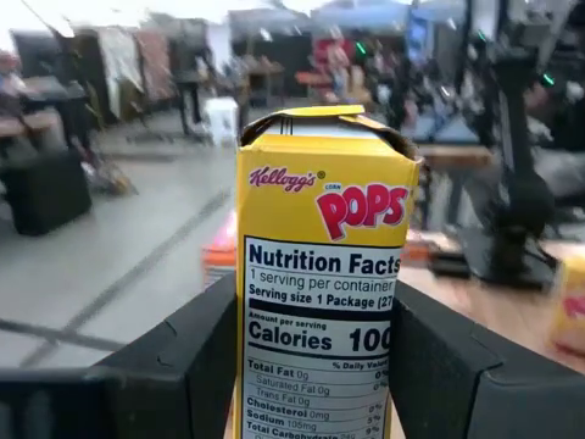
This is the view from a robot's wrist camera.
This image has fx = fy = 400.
camera range to the point at column 60, row 222 (centimetres): 309
the point at column 195, row 227 distance from viewpoint (centimetres): 311
the point at column 99, row 179 observed depth (centimetres): 402
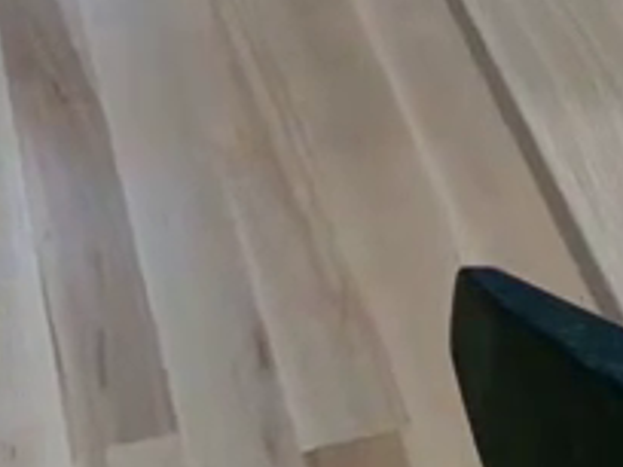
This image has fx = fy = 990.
camera range to the point at column 389, row 68 (centimetres): 48
the point at column 386, row 86 distance from viewpoint (centimetres): 48
the point at column 511, row 22 observed depth (centimetres): 31
